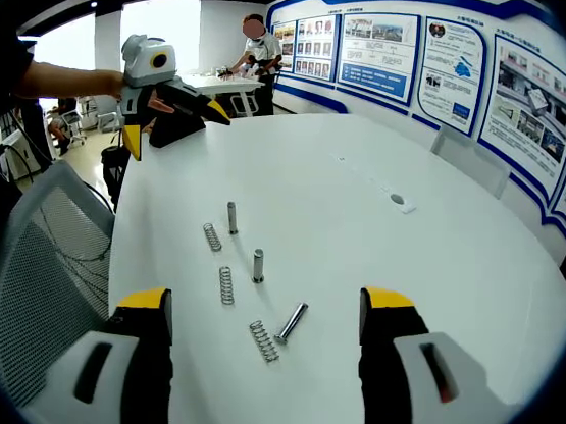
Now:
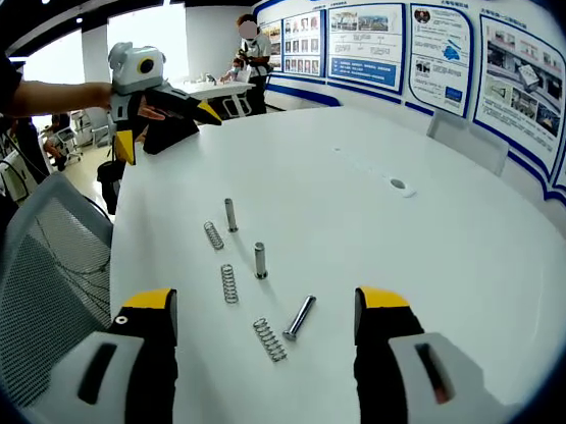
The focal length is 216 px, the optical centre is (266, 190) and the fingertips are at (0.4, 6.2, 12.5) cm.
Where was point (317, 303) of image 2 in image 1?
[308, 311]
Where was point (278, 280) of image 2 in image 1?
[274, 285]
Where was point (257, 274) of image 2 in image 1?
[254, 278]
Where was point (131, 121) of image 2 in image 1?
[139, 115]
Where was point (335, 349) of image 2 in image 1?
[323, 353]
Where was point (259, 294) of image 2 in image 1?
[255, 297]
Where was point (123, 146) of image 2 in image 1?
[130, 140]
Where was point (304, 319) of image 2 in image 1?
[295, 325]
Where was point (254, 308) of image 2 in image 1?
[249, 310]
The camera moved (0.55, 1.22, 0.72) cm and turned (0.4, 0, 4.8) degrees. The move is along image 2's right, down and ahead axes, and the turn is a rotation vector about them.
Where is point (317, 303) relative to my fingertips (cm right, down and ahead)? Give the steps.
Same point in image 1: (308, 311)
Lens distortion: too large to triangulate
Estimated depth ≈ 22.6 cm
Right of the camera ≈ 6.0 cm
Down from the camera ≈ 13.5 cm
Offset = (right, down, depth) − fingertips = (6.0, 13.5, 22.6) − (0.4, 6.2, 12.5) = (5.6, 7.3, 10.1) cm
Between the fingers? no
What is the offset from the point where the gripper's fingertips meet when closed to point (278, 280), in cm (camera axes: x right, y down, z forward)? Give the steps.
Same point in image 1: (274, 285)
Lens distortion: small
Corrected for the turn = (274, 285) rotated by (-0.4, 0, -4.8) degrees = (282, 286)
Disparity in y = 286 − 280 = 6 px, too small to triangulate
Estimated depth ≈ 25.8 cm
Right of the camera ≈ 1.5 cm
Down from the camera ≈ 11.6 cm
Offset = (right, down, depth) − fingertips = (1.5, 11.6, 25.8) − (0.4, 6.2, 12.5) = (1.1, 5.4, 13.3) cm
Between the fingers? no
